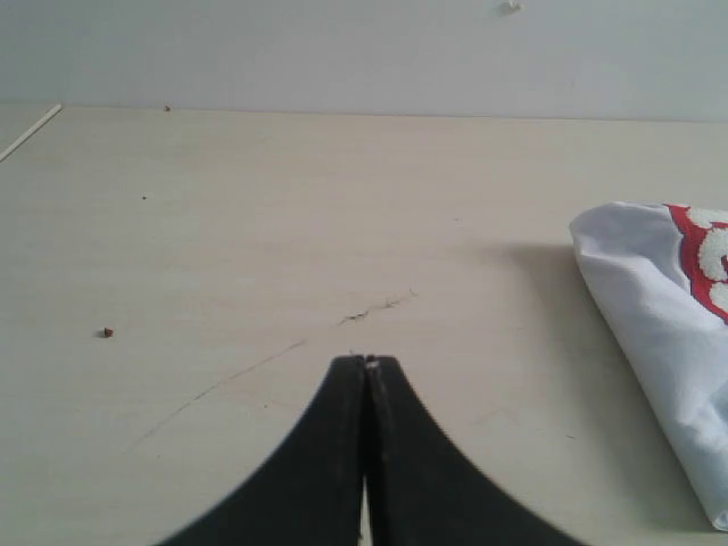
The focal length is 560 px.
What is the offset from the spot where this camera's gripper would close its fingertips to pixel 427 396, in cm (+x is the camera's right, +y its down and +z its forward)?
(3.7, 5.6, 21.2)

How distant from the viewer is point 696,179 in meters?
0.556

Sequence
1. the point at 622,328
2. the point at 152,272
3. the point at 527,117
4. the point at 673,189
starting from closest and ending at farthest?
the point at 622,328 < the point at 152,272 < the point at 673,189 < the point at 527,117

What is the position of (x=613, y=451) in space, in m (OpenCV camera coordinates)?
(0.135, 0.109, 0.305)

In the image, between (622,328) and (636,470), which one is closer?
(636,470)

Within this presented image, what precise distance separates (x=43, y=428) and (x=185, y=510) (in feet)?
0.330

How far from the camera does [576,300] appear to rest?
405mm

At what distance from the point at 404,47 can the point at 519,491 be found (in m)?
0.488

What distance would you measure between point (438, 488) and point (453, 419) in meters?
0.261

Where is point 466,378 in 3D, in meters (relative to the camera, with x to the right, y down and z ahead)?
(0.064, 0.080, 0.344)

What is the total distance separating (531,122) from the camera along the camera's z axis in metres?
0.667

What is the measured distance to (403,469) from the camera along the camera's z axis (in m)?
0.075

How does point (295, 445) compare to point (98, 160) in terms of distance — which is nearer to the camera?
point (295, 445)

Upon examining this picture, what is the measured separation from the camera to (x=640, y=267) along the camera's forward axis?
381mm

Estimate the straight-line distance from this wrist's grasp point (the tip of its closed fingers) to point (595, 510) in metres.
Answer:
0.217

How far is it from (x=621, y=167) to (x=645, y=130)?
0.115m

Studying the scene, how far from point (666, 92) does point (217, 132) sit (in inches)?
20.36

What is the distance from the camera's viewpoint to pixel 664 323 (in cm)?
33.4

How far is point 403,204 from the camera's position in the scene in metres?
0.509

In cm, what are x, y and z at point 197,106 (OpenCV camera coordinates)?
(-19.8, -17.0, 67.5)

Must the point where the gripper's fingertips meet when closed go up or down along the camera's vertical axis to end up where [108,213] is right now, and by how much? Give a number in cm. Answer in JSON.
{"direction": "up", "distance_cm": 6.2}

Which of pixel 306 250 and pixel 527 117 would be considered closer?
pixel 306 250

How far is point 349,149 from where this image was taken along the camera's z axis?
0.600 m

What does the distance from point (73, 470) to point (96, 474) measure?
0.013 meters

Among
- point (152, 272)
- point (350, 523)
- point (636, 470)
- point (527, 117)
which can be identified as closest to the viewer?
point (350, 523)

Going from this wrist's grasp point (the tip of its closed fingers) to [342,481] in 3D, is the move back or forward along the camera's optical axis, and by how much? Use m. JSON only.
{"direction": "back", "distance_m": 0.048}

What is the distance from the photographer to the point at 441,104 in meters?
0.668
